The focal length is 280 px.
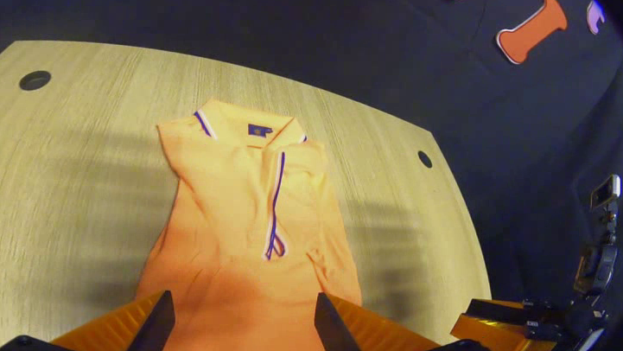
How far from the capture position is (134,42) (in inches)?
14.64

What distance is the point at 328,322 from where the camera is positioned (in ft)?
0.40

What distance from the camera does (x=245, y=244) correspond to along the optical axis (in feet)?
0.98

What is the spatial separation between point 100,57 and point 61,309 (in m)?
0.47

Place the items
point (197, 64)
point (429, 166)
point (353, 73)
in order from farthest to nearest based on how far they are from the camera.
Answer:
point (429, 166), point (353, 73), point (197, 64)

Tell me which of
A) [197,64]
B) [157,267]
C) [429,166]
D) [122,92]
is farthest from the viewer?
[429,166]

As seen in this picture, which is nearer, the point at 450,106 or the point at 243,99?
the point at 243,99

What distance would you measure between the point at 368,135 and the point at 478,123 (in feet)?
1.52

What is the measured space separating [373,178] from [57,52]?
2.169 ft

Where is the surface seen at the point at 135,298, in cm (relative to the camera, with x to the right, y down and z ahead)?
(-16.5, 13.8, 20.3)

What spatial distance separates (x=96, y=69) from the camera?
0.33 metres

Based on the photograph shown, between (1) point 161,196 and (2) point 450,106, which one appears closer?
(1) point 161,196

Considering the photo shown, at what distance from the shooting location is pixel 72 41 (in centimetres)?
31.2

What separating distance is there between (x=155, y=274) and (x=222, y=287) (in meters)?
0.07

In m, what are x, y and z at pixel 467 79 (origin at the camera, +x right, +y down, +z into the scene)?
(0.403, -0.264, 0.570)

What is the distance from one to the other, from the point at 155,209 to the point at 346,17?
0.45m

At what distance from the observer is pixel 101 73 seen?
1.084 ft

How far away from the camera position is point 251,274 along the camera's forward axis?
11.12 inches

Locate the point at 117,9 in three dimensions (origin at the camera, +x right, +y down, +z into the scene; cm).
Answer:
(-29.7, -32.9, 29.8)

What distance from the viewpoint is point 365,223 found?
0.43 meters

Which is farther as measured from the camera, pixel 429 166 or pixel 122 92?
pixel 429 166

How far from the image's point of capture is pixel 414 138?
72.0 cm

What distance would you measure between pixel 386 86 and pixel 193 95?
0.42 metres
